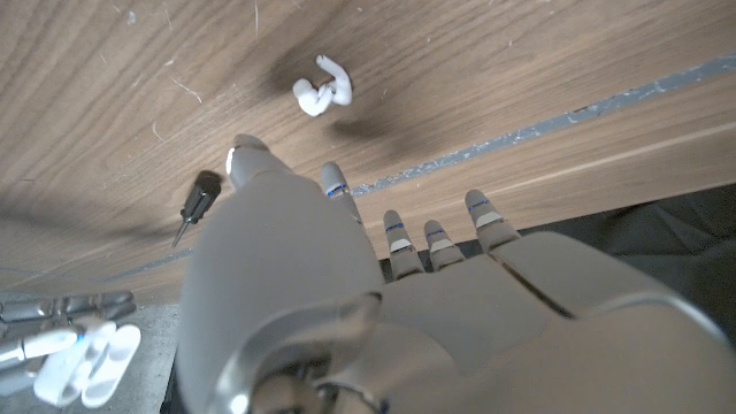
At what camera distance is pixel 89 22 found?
0.134 m

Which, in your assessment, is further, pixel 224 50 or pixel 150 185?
pixel 150 185

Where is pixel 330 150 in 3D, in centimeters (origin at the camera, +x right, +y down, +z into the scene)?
(-2.9, -5.3, 23.2)

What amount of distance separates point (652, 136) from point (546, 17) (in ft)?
0.655

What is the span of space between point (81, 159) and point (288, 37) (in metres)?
0.221

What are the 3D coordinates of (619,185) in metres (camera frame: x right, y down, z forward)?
(0.326, -0.033, 0.324)

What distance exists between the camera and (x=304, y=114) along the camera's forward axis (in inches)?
7.69

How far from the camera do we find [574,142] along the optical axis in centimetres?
24.4

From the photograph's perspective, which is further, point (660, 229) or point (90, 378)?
point (660, 229)

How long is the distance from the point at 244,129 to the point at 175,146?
2.59 inches

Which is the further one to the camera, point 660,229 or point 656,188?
point 660,229

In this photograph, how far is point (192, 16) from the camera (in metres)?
0.134

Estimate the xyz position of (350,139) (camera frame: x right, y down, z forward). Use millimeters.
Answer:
(-11, -59, 222)

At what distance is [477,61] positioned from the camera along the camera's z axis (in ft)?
0.548

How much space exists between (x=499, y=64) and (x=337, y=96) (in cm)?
11.0

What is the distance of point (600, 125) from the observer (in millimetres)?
227

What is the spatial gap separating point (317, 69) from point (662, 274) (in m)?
0.533

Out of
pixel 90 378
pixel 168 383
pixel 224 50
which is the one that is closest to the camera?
pixel 224 50

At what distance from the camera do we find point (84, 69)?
15.5 centimetres

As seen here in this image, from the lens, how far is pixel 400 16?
0.141 m

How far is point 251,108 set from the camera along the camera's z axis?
18.7cm

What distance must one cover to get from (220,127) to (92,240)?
1.102ft

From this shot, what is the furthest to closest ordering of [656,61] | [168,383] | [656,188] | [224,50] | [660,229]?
[168,383]
[660,229]
[656,188]
[656,61]
[224,50]
